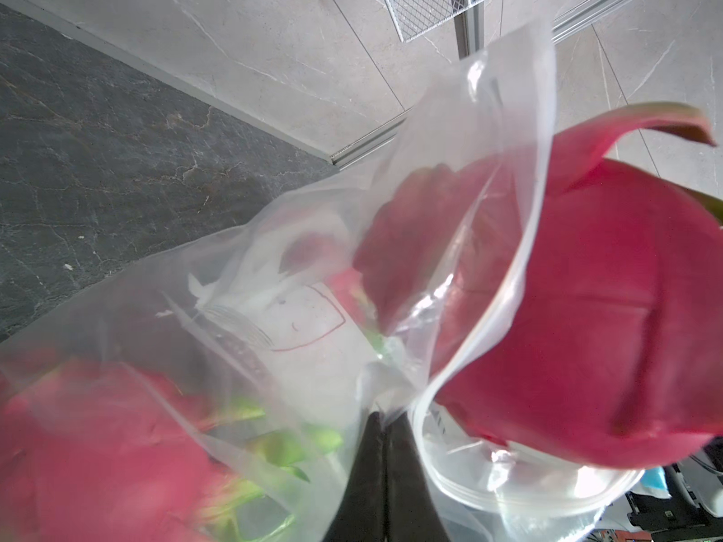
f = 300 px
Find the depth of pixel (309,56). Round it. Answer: 50 cm.
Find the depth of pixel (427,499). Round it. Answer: 6 cm.
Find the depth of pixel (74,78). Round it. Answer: 31 cm.
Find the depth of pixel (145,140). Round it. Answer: 35 cm.
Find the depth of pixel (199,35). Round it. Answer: 41 cm.
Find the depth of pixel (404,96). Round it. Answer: 73 cm.
